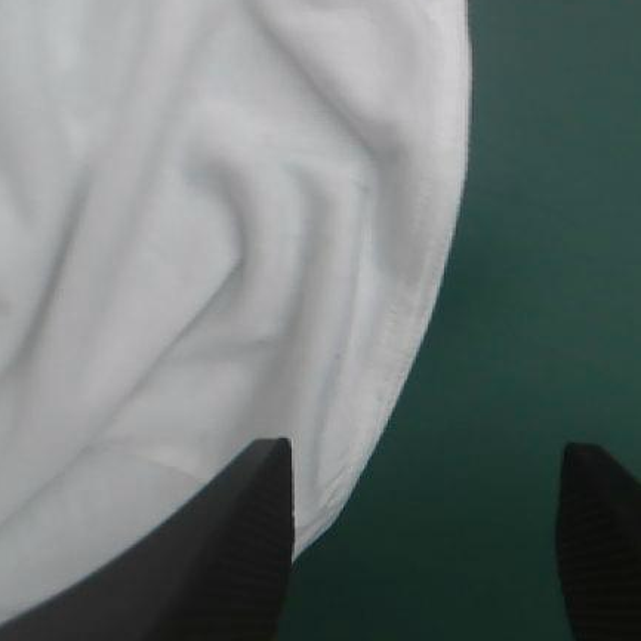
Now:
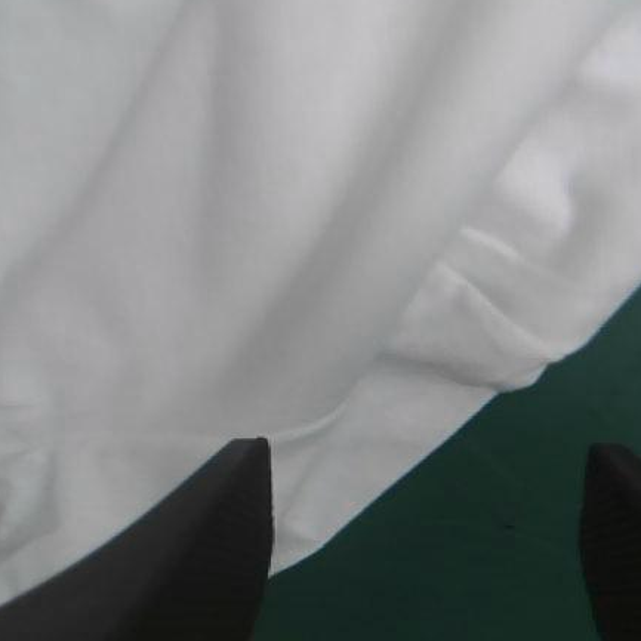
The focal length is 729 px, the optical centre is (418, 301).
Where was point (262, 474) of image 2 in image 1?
on the gripper
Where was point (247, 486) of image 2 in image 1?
on the gripper
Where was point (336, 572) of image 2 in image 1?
out of view
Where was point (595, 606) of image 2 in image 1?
on the gripper
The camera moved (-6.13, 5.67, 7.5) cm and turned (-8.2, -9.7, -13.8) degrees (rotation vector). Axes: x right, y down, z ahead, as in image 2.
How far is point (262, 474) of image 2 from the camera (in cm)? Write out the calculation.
In image 1: it moves with the camera, so can't triangulate
Estimated depth: about 11.4 cm
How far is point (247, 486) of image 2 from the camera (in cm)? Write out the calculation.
In image 1: it moves with the camera, so can't triangulate
Estimated depth: about 10.5 cm
